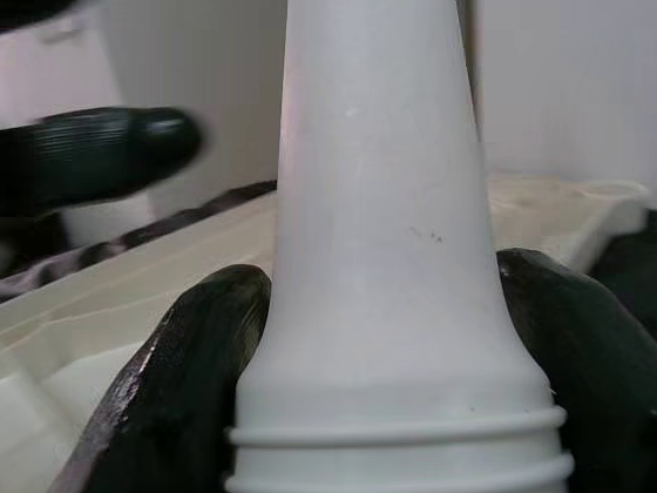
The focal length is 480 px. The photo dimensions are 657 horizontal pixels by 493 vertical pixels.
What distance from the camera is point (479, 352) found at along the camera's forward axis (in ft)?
0.203

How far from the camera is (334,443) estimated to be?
0.056 meters

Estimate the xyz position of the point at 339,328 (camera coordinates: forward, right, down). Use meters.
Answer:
(0.064, 0.001, 0.011)

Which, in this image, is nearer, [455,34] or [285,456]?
[285,456]

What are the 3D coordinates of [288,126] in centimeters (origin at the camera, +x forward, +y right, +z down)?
(7.6, -0.7, -2.0)

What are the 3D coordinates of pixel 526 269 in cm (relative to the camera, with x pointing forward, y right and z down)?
(7.3, 3.1, 0.4)

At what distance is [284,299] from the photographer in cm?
7.0

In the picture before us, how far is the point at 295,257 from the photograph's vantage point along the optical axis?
0.071 metres

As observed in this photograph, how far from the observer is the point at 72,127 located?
0.349 ft

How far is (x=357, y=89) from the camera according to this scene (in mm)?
71

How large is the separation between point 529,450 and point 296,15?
0.074 metres

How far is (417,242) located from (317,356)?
0.069 feet

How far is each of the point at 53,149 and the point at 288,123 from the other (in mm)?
64

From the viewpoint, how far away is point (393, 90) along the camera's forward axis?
71mm

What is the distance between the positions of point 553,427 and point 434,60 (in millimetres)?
56

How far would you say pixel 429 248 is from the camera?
0.067 m

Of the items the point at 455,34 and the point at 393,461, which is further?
the point at 455,34

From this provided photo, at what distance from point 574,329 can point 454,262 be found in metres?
0.018

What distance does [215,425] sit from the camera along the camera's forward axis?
6.2cm

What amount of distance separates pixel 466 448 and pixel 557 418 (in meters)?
0.014
